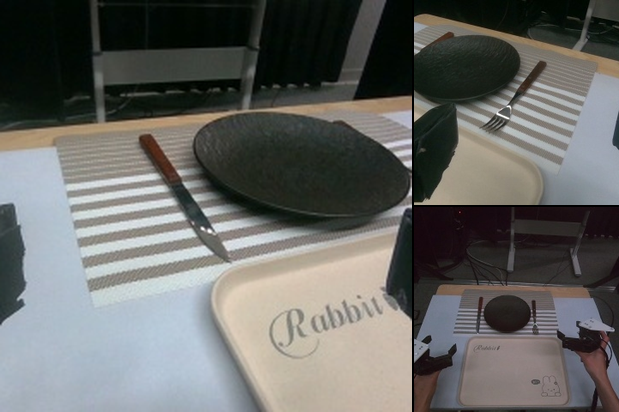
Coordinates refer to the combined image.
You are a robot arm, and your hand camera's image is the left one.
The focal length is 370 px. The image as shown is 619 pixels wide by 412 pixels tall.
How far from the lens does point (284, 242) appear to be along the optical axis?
1.002 ft

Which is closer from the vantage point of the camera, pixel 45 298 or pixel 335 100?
pixel 45 298

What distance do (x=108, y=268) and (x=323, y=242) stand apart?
17.1 cm

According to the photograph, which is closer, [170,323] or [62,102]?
[170,323]

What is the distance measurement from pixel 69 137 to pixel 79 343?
27.7 cm

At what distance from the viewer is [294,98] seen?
2427 millimetres

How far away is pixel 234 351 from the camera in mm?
208

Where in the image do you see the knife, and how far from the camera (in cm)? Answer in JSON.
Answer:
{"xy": [184, 194], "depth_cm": 33.9}

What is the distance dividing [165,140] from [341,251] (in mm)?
236

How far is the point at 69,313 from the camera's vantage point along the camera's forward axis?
0.227 meters

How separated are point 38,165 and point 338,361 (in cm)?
31.2

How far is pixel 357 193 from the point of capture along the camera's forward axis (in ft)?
1.176

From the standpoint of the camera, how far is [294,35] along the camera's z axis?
7.688 feet

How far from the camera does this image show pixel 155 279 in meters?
0.258

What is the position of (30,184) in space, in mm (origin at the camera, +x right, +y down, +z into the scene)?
(-164, -20, 333)

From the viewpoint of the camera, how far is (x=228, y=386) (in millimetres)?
202

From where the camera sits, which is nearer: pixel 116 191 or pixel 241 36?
pixel 116 191

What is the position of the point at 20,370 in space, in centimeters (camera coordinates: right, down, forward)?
(-10.2, 9.0, 19.3)
